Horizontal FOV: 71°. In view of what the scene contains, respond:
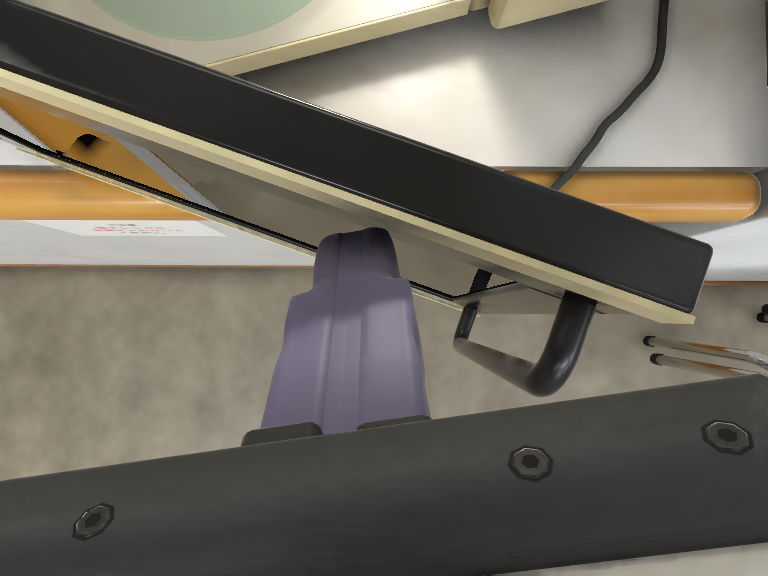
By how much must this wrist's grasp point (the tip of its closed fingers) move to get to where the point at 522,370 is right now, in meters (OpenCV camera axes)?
(0.052, 0.034, 0.020)

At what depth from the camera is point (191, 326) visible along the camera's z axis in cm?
129.8

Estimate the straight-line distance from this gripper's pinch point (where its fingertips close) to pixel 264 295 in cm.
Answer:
118.2

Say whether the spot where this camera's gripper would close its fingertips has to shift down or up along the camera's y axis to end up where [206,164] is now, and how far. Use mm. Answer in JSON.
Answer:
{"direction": "up", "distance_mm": 27}

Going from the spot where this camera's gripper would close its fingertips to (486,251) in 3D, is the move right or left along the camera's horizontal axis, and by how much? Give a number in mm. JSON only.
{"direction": "right", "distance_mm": 30}

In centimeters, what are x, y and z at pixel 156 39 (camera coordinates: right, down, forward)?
(-17.0, -18.5, 39.8)

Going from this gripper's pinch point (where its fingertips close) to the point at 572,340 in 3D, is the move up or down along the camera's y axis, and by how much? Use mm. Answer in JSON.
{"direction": "down", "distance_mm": 23}

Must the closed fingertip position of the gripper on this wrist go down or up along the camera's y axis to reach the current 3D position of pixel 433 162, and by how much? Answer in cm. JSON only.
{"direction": "up", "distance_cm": 2.0}

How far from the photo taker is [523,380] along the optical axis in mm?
168

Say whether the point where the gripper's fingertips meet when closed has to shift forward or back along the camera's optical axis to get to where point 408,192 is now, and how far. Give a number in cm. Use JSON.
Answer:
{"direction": "back", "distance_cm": 3.3}

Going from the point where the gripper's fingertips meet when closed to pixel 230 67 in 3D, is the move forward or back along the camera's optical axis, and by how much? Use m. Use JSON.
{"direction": "forward", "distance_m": 0.254}

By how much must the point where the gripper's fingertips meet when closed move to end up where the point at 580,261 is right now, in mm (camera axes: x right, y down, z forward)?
(50, 2, -34)

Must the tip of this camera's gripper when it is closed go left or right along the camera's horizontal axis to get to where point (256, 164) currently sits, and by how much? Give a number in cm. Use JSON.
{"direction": "left", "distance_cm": 2.2}

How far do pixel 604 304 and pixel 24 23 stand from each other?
0.157m

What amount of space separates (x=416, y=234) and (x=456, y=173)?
19 mm

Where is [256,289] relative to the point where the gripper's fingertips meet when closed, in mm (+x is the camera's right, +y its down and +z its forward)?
(-304, 11, 1148)

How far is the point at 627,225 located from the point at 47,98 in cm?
13.8

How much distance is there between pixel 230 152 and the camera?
12.0 centimetres

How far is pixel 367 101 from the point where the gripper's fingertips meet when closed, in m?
0.323

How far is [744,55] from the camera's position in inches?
17.26
